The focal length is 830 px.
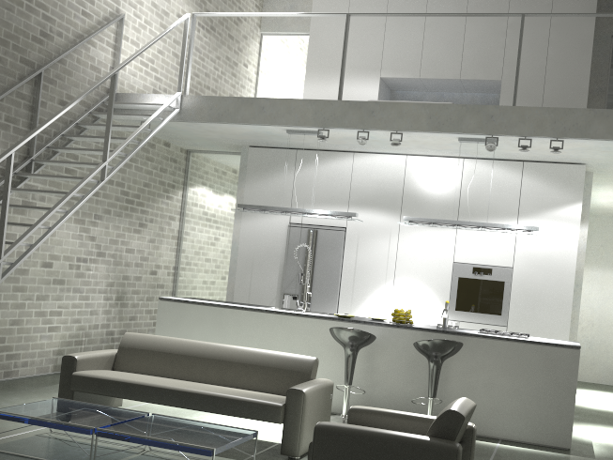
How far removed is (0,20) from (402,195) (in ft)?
16.3

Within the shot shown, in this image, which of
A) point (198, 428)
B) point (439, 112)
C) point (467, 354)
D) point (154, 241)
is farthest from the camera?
point (154, 241)

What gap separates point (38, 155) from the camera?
336 inches

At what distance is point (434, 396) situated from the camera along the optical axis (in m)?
7.63

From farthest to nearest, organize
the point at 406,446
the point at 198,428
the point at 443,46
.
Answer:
the point at 443,46, the point at 198,428, the point at 406,446

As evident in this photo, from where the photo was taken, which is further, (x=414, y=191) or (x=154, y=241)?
(x=154, y=241)

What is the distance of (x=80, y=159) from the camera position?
9.39 m

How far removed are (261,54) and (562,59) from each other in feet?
16.4

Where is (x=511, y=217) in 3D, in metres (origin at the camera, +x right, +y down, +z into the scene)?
(2.42, -0.15, 9.89)

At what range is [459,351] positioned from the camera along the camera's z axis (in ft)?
26.5

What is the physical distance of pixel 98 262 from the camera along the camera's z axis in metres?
9.90

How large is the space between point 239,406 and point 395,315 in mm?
2827

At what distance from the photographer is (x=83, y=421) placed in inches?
215

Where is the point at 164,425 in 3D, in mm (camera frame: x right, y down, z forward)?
(-962, 1328, 5588)

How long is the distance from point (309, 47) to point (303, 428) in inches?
324

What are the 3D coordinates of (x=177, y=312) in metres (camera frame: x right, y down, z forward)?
(-1.40, 0.89, 9.00)

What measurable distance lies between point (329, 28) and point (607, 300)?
6.90 meters

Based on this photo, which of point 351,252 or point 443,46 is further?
point 443,46

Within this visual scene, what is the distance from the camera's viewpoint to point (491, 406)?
794 centimetres

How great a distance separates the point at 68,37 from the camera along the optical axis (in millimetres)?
9029

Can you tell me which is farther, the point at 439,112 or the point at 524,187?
the point at 524,187

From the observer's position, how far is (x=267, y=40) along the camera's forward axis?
14278 mm

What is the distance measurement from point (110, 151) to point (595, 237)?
32.0ft
